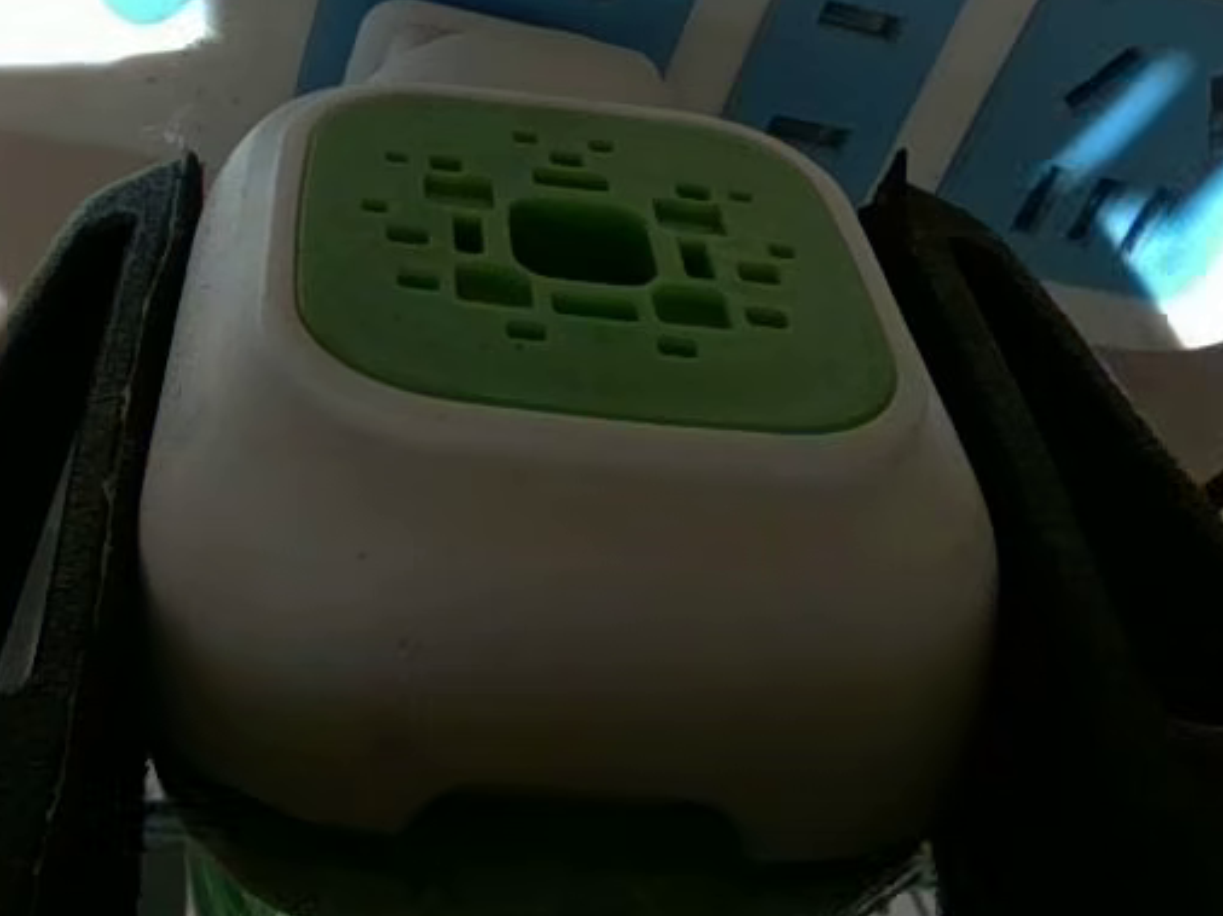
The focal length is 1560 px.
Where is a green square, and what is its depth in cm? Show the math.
Location: (559, 259)
Endpoints: (297, 233), (867, 290)
Size in pixels = √((867 − 297)² + (290 − 233)²) = 573 px
True size ≈ 3.2 cm
Depth = focal length × true size ÷ size in pixels = 1560 × 3.2 ÷ 573 = 8.7 cm
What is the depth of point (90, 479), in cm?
8.3
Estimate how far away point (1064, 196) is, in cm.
15.1
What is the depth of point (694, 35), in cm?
13.8
